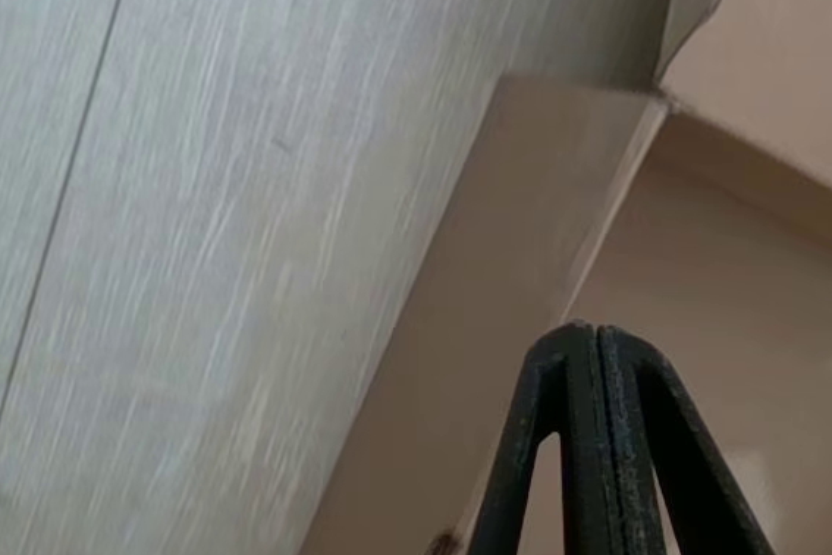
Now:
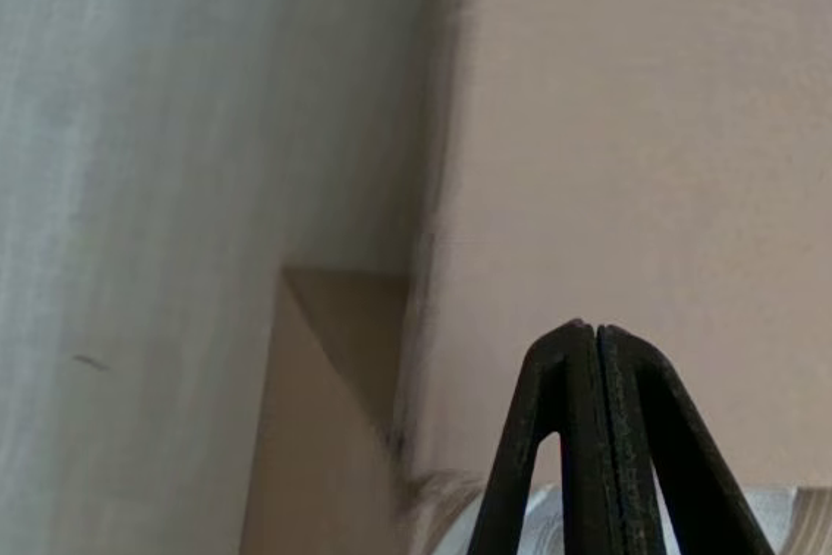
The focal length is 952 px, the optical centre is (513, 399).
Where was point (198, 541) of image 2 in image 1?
[348, 306]
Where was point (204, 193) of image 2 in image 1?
[370, 20]
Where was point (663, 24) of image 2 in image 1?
out of view
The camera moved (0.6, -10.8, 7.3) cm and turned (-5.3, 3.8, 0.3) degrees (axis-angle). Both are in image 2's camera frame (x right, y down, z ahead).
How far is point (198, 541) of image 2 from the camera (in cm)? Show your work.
Match in image 1: (348, 306)
Lens distortion: small
With the camera's turn undone = (348, 306) rotated by (5.3, -3.8, -0.3) degrees = (279, 215)
Shift in y = 215 - 541 = -326 px
Pixels from centre = 215 - 399 = -184 px
Depth = (focal length · move down - pixels from centre · move ahead) / shift = (952 · (-10.8) - (-184) · 7.3) / (-326) = (-10281.6 - (-1343.2)) / (-326) = -8938.4 / (-326) = 27.4 cm
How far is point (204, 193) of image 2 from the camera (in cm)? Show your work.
Match in image 1: (370, 20)
Lens distortion: small
With the camera's turn undone = (370, 20) rotated by (5.3, -3.8, -0.3) degrees = (295, -91)
Shift in y = -91 - 193 = -284 px
Pixels from centre = -91 - 399 = -490 px
Depth = (focal length · move down - pixels from centre · move ahead) / shift = (952 · (-10.8) - (-490) · 7.3) / (-284) = (-10281.6 - (-3577)) / (-284) = -6704.6 / (-284) = 23.6 cm
